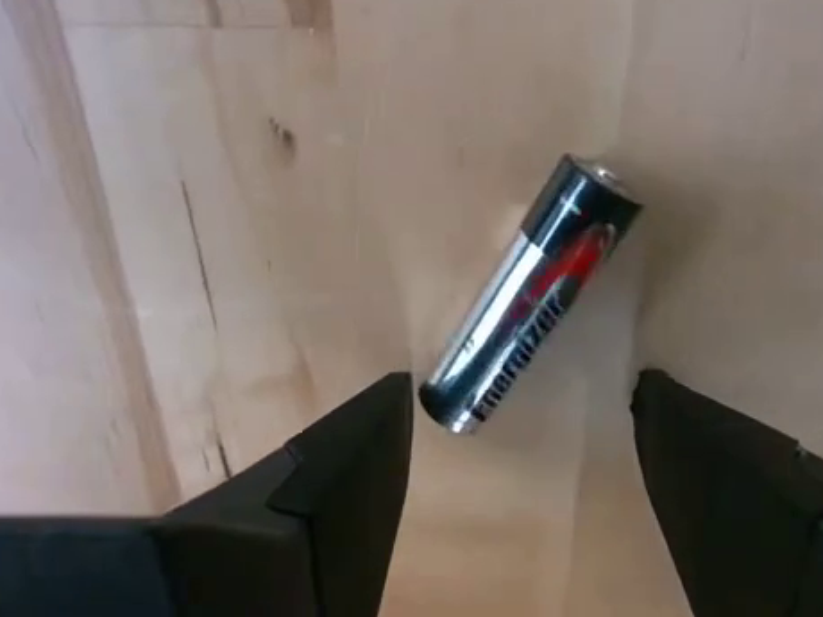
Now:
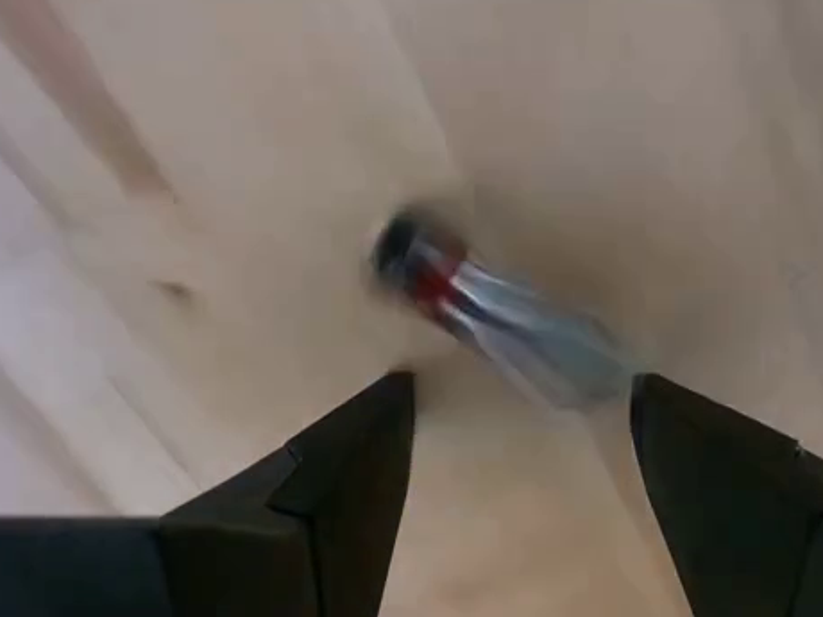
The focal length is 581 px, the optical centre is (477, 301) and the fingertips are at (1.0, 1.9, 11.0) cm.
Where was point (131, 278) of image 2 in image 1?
[249, 104]
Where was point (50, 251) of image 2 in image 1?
[187, 40]
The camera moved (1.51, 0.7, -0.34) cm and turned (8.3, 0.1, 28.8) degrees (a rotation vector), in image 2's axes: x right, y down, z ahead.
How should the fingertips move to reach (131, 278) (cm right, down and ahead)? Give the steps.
Same point in image 1: (249, 104)
Lens distortion: small
Without the rotation = (249, 104) rotated by (-8.3, -0.1, -28.8) degrees = (208, 320)
Disparity in x = 208 − 131 = 77 px
Pixels from centre = 208 − 477 = -269 px
Depth = (focal length × move right − pixels from centre × move ahead) ÷ disparity = (581 × 1.51 − (-269) × (-0.34)) ÷ 77 = (877.31 − 91.46) ÷ 77 = 785.85 ÷ 77 = 10.2 cm
Right of the camera = (x − centre x) × depth ÷ focal length = (131 − 477) × 10.2 ÷ 581 = -6.1 cm
Down from the camera = (y − centre y) × depth ÷ focal length = (278 − 301) × 10.2 ÷ 581 = -0.4 cm
Offset = (right, down, depth) − fingertips = (-6.1, -0.4, 10.2) − (1.0, 1.9, 11.0) = (-7.1, -2.3, -0.8) cm
Is that point where the fingertips would close? no
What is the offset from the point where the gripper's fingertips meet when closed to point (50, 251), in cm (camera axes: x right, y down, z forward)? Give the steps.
Same point in image 1: (187, 40)
Lens distortion: small
Without the rotation = (187, 40) rotated by (-8.3, -0.1, -28.8) degrees = (129, 295)
Disparity in x = 129 − 50 = 79 px
Pixels from centre = 129 − 477 = -348 px
Depth = (focal length × move right − pixels from centre × move ahead) ÷ disparity = (581 × 1.51 − (-348) × (-0.34)) ÷ 79 = (877.31 − 118.32) ÷ 79 = 758.99 ÷ 79 = 9.6 cm
Right of the camera = (x − centre x) × depth ÷ focal length = (50 − 477) × 9.6 ÷ 581 = -7.1 cm
Down from the camera = (y − centre y) × depth ÷ focal length = (251 − 301) × 9.6 ÷ 581 = -0.8 cm
Offset = (right, down, depth) − fingertips = (-7.1, -0.8, 9.6) − (1.0, 1.9, 11.0) = (-8.1, -2.7, -1.4) cm
Is that point where the fingertips would close? no
